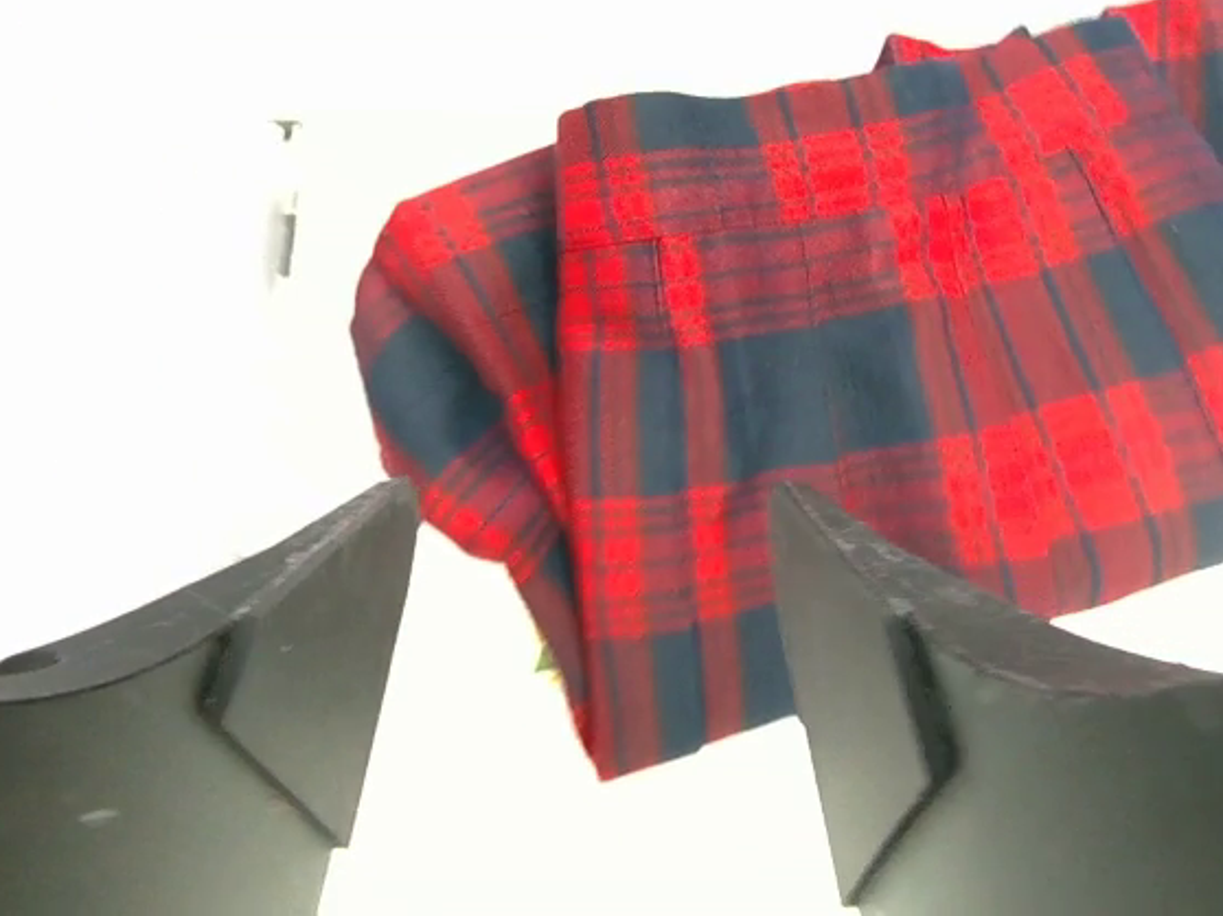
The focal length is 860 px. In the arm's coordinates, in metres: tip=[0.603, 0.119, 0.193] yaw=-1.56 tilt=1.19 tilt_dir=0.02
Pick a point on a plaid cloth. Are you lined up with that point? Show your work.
Plaid cloth: at (972, 292)
Going straight down, the gripper lands at: (612, 564)
Offset right in the image ≈ 0.110 m
Offset up in the image ≈ 0.081 m
Image right, in the arm's axes = (cos(yaw), sin(yaw)) = (cos(-1.56), sin(-1.56)) = (0.011, -1.000)
Image up, in the arm's axes = (-sin(yaw), cos(yaw)) = (1.000, 0.011)
Move = offset right * image right + offset up * image up = 0.110 * (0.011, -1.000) + 0.081 * (1.000, 0.011) = (0.082, -0.109) m
New position = tip + move = (0.603, 0.119) + (0.082, -0.109) = (0.685, 0.010) m
Distance to move = sqrt(0.082^2 + (-0.109)^2) = 0.136 m
Lined up (within 0.02 m)? 0.136 >= 0.02, so no
